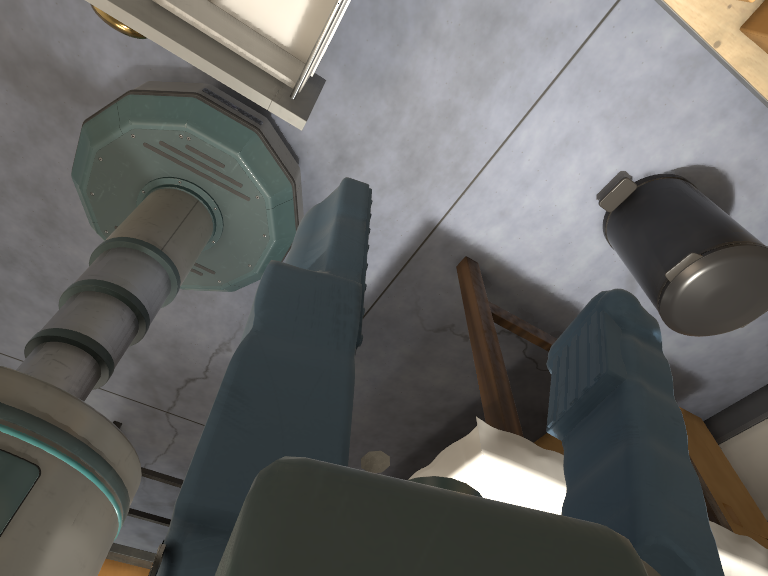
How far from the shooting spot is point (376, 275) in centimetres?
142.4

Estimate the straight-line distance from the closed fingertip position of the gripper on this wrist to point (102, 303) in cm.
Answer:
74.3

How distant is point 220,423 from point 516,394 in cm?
180.8

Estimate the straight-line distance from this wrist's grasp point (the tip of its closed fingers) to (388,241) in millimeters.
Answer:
1206

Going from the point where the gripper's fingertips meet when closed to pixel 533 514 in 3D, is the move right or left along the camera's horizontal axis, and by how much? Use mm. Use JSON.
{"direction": "right", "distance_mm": 20}

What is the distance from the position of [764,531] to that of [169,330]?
2.013m

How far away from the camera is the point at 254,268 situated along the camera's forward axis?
46.14 inches

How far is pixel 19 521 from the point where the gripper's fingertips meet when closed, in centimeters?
49.6

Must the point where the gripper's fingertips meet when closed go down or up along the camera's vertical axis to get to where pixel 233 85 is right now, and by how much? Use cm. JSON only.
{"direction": "up", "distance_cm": 28.8}

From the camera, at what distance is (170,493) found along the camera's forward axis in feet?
7.303

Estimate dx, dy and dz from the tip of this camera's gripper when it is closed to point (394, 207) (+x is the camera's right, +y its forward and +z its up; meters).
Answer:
(0.037, 1.133, 0.205)

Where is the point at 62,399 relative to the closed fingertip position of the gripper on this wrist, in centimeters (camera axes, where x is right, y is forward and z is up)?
(-34.9, 36.3, -14.3)

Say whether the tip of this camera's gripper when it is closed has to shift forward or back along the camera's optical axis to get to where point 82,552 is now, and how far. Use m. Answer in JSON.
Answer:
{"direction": "forward", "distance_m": 0.337}

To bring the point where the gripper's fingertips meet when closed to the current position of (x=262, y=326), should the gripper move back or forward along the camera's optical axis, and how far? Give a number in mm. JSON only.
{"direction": "back", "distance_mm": 71}

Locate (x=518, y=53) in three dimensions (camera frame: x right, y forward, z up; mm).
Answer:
(304, 1044, 531)

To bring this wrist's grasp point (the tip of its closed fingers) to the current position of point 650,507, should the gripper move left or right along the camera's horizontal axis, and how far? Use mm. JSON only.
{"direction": "right", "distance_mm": 57}

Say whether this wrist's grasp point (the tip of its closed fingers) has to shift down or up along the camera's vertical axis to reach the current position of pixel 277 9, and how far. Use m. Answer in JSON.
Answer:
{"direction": "up", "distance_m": 0.488}

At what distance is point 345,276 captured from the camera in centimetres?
9.9

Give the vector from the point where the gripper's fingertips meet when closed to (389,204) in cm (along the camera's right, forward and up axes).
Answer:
(2.4, 112.8, 21.2)

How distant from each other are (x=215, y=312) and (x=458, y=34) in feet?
3.577
